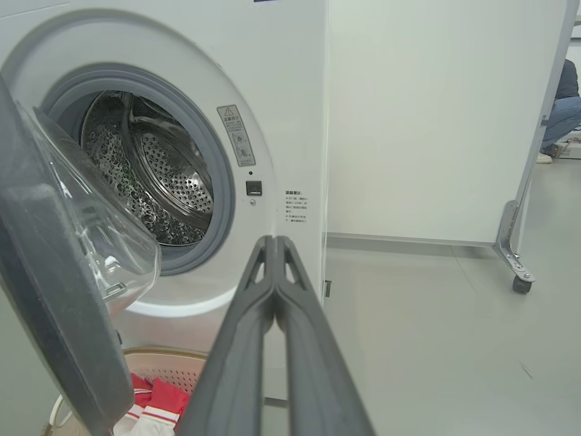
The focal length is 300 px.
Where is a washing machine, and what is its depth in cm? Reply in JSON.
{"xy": [203, 68], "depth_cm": 31.0}
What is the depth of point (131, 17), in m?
0.292
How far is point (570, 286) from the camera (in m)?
0.751
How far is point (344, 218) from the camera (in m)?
0.929
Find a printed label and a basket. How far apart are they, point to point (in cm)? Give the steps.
Printed label: at (227, 111), depth ≈ 32.6 cm
Basket: at (173, 365), depth ≈ 49.4 cm
Offset in the image plane ≈ 37.8 cm
Depth offset = 49.4 − 32.6 = 16.8 cm
Distance = √(offset in the image plane² + depth offset²) = √(37.8² + 16.8²) = 41.4 cm
